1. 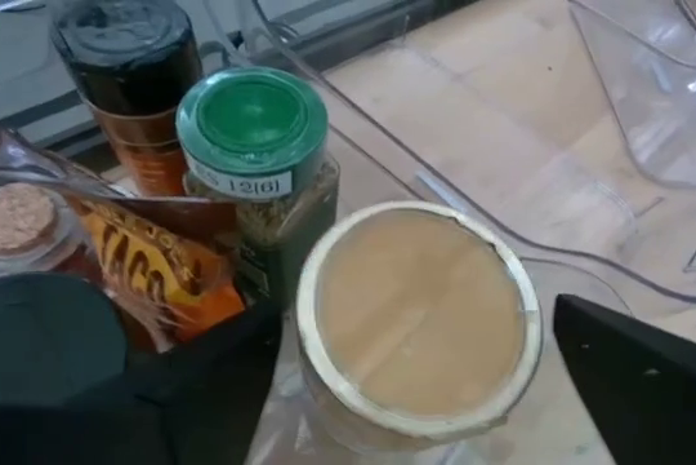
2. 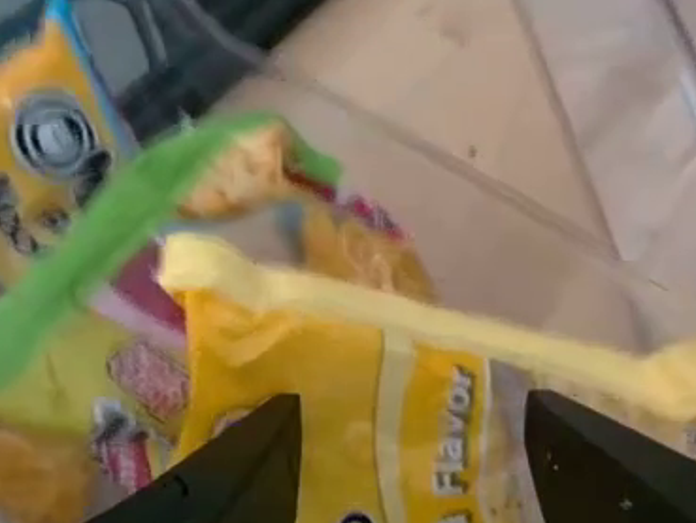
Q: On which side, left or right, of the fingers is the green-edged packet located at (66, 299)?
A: left
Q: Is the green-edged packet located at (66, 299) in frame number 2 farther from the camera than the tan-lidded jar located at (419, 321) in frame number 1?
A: yep
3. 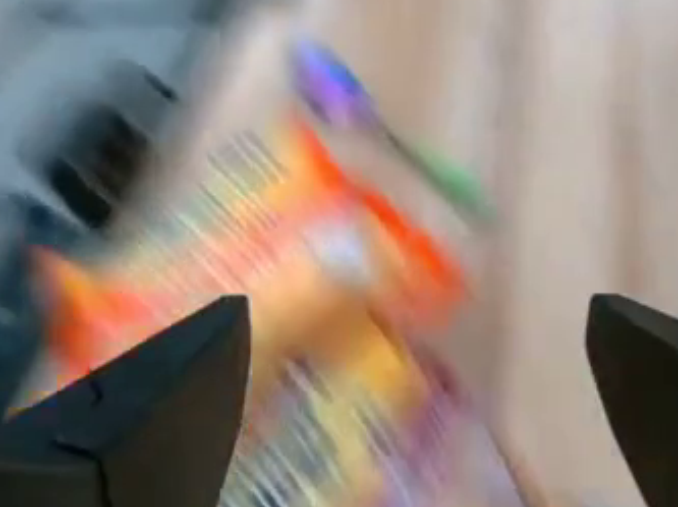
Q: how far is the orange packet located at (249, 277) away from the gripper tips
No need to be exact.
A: roughly 5 inches
